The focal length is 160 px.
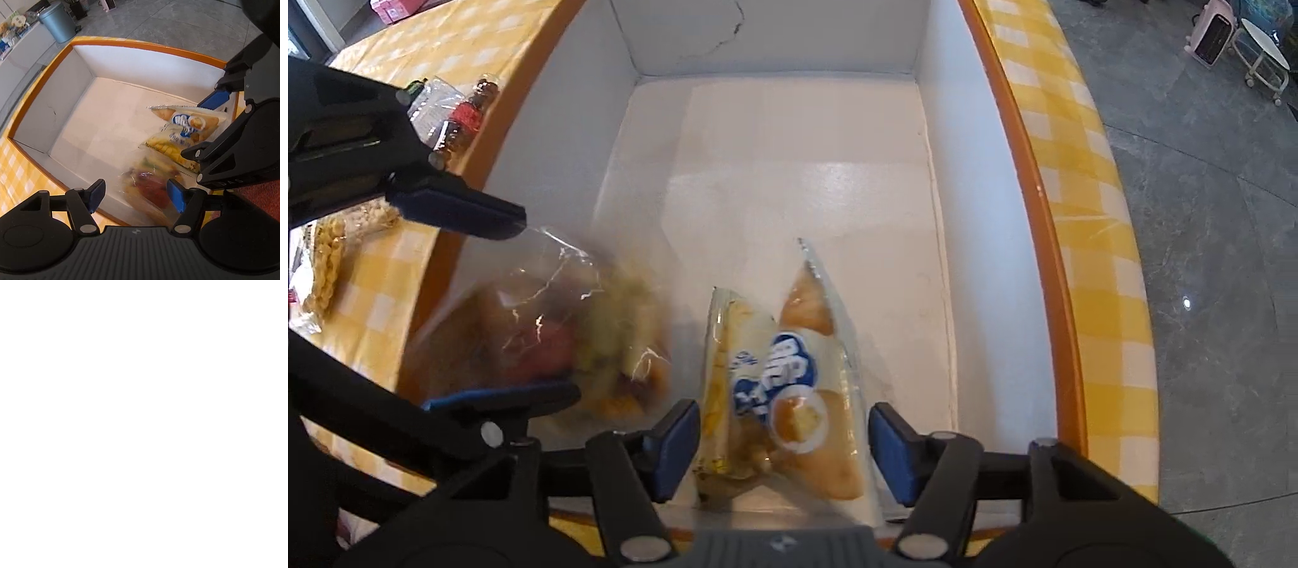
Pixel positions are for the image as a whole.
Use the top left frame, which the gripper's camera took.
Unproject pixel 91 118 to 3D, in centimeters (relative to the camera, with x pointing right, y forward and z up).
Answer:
(-8.9, 28.7, 4.0)

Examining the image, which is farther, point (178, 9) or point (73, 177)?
point (178, 9)

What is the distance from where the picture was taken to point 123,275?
3.8 cm

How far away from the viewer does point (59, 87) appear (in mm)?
264

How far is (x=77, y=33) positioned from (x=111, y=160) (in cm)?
148.0

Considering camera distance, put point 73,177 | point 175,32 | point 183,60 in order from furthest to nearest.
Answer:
point 175,32 > point 73,177 > point 183,60

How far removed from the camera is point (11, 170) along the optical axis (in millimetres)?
293

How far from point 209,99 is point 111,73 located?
20.7 cm

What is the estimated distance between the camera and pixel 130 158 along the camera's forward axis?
0.247m

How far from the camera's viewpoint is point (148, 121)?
0.263 meters

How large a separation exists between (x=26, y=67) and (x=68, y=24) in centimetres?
55.9

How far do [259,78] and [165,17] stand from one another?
1343 mm

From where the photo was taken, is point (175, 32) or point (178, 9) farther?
point (178, 9)

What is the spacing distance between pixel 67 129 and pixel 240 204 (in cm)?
30.1

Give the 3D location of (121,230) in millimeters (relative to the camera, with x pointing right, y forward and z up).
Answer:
(-8, 59, -38)

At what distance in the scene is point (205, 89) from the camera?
0.745 ft

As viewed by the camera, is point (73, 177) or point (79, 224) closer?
point (79, 224)

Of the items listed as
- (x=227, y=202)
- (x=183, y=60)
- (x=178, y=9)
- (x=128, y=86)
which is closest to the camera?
(x=227, y=202)

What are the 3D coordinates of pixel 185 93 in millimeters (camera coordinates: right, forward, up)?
(78, 260, 80)

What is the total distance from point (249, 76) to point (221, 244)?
0.356ft

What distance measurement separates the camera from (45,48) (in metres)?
1.174

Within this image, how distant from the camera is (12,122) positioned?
35.1cm

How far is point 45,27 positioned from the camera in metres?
1.034
